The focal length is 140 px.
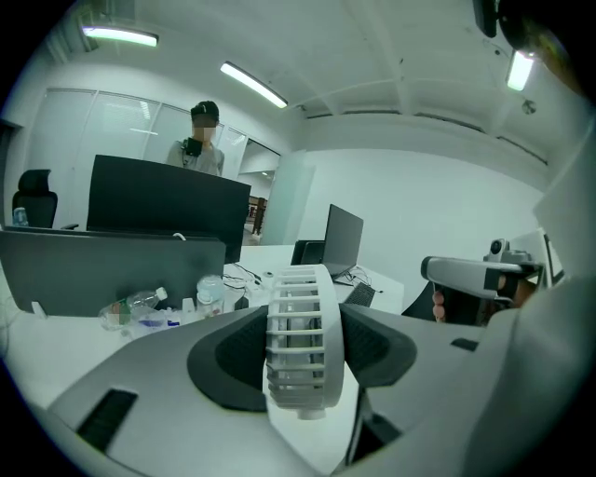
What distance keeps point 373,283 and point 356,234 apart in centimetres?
50.2

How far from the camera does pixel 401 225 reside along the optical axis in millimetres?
1720

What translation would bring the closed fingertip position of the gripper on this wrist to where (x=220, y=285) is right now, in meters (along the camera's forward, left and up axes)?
(0.224, 0.221, -0.077)

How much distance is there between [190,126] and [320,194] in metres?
2.55

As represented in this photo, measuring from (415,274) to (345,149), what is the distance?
2.37 meters

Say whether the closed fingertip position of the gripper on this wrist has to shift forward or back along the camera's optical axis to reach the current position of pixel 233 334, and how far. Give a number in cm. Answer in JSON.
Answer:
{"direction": "back", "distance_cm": 5.5}

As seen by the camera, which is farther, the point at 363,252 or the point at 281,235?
the point at 281,235

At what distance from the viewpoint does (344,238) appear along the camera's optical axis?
2.311 ft

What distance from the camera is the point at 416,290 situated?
152.3 centimetres

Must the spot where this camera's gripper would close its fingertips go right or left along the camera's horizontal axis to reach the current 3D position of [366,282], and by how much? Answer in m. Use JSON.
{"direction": "right", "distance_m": 0.520}

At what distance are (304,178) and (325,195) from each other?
52.7 cm

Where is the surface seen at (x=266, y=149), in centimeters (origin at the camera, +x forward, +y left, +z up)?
(288.1, 77.4, 200.4)

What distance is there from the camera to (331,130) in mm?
2507

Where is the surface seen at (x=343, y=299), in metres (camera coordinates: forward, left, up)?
(0.737, -0.240, -0.355)

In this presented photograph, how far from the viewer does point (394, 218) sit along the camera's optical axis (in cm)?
178.9

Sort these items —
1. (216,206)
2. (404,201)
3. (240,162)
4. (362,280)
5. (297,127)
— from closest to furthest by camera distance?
(216,206) → (362,280) → (404,201) → (240,162) → (297,127)

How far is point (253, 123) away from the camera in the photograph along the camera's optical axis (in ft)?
7.40

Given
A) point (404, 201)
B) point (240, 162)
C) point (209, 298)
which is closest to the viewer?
point (209, 298)

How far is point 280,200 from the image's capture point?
9.252 feet

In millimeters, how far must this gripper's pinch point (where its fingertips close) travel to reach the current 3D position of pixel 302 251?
652

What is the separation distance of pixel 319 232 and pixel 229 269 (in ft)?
6.63

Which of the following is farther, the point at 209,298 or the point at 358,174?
the point at 358,174

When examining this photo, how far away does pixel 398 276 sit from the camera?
1709 mm

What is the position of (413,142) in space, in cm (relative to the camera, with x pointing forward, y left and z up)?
(158.8, -174.6, 147.4)

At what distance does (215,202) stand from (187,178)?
13.8 centimetres

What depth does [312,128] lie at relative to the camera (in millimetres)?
2832

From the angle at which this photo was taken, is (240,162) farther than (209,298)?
Yes
